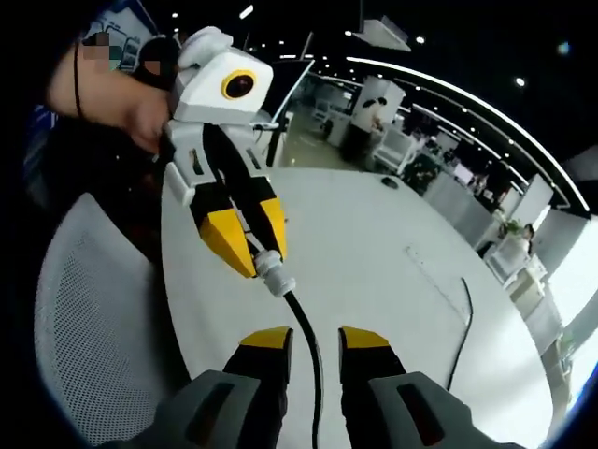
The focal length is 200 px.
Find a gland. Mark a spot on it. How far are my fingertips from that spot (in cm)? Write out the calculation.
Where the fingertips would meet: at (314, 323), depth ~ 12.5 cm
Gland: at (273, 269), depth ~ 12.5 cm
Forward = object depth - fingertip depth = 12.5 - 12.5 = 0.0 cm
Right of the fingertips ~ -2.7 cm
Down from the fingertips ~ -3.8 cm
Distance = sqrt(forward**2 + right**2 + down**2) = sqrt(0.0**2 + (-2.7)**2 + (-3.8)**2) = 4.7 cm
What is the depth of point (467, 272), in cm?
58.1
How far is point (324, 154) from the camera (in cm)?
325.6
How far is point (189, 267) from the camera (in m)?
0.28
